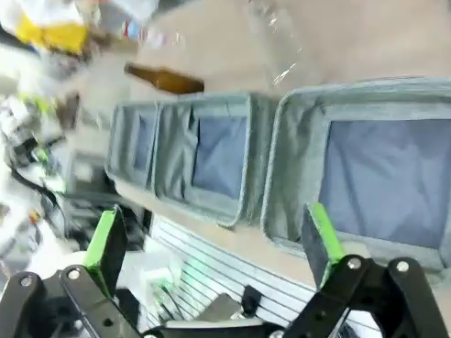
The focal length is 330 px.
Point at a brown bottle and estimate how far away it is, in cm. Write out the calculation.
Position in the image: (162, 79)
Endpoints: (124, 66), (199, 91)
Apparent size = sqrt((199 - 124)^2 + (91 - 66)^2) = 79 px
True size: about 18.3 cm
Depth = focal length * true size / apparent size = 330 * 18.3 / 79 = 76.4 cm
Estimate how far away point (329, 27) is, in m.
0.520
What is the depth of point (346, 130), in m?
0.457
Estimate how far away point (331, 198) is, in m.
0.458
